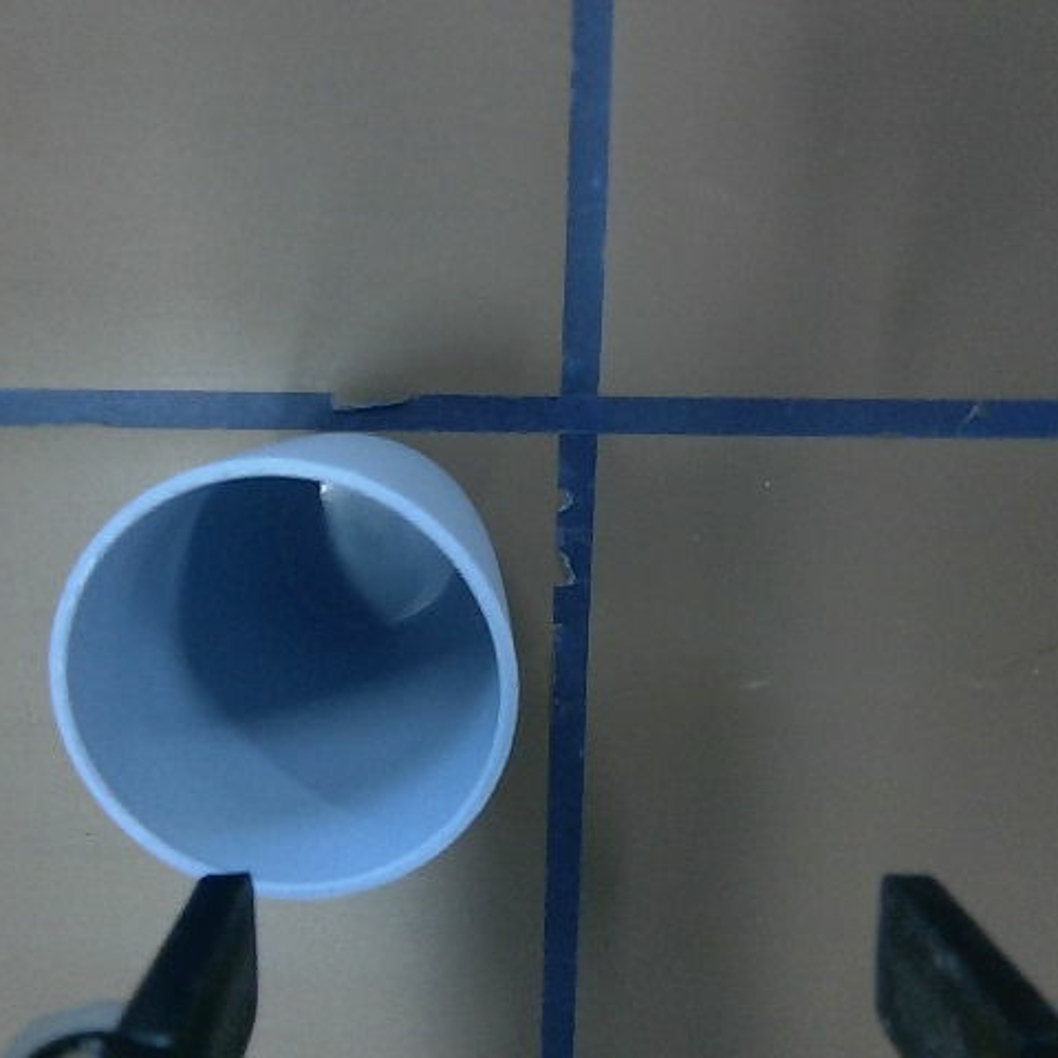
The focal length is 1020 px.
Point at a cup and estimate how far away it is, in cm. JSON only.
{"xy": [285, 666], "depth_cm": 25.4}
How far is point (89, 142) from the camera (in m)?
0.250
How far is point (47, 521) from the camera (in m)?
0.274
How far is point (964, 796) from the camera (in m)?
0.287
